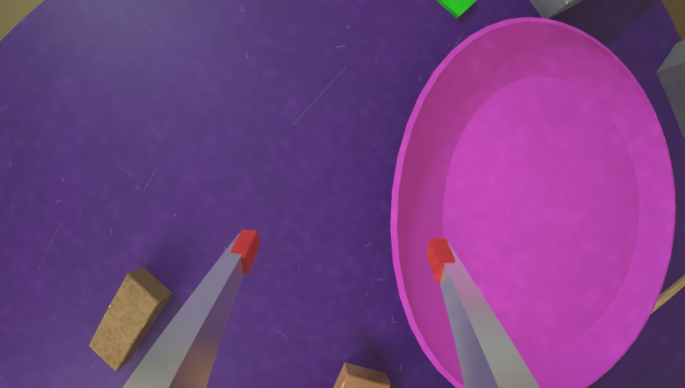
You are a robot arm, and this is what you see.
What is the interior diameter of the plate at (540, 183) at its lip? 0.264 m
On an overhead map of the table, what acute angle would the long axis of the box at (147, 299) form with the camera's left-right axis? 52 degrees
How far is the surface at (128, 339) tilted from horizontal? 1 degree
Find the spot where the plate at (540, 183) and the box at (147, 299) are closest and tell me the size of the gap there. 0.127 m
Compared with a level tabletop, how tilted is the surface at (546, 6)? 90 degrees
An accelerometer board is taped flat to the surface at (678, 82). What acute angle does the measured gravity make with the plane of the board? 0 degrees
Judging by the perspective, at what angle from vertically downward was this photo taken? 5 degrees
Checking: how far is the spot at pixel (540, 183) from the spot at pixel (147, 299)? 0.250 m
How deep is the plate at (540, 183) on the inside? 0.021 m
